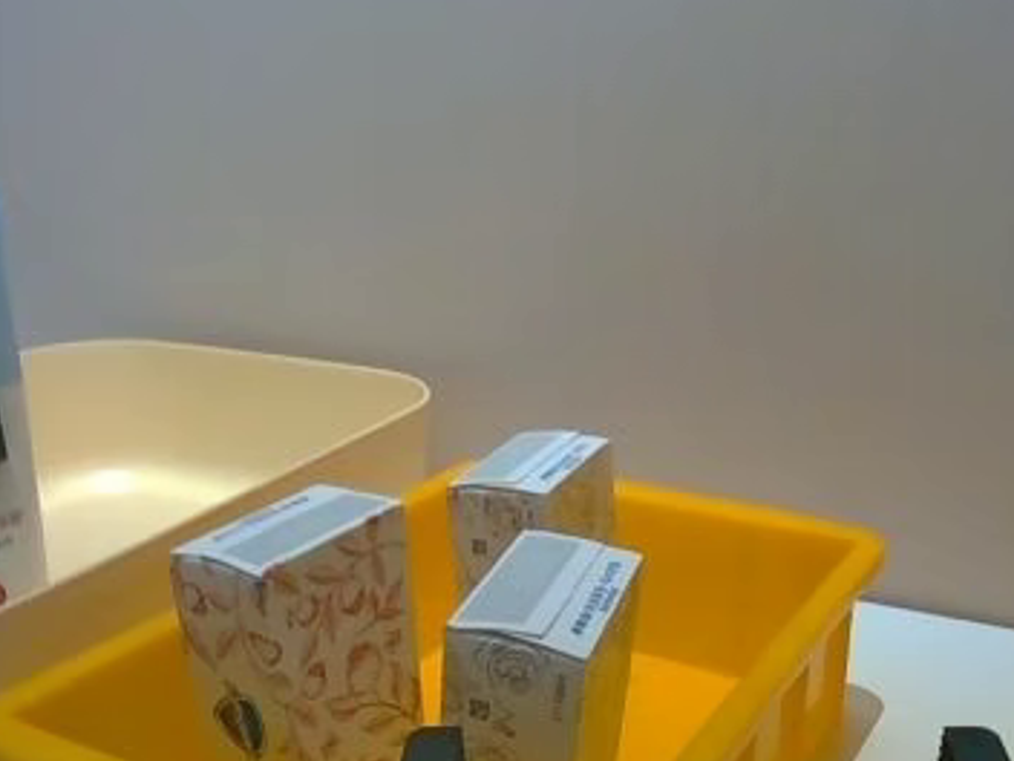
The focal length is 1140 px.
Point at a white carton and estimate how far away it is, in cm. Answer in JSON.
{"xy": [295, 598], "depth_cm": 30.5}
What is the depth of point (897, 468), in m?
0.500
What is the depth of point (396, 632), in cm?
34.7
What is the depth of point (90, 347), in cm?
62.4
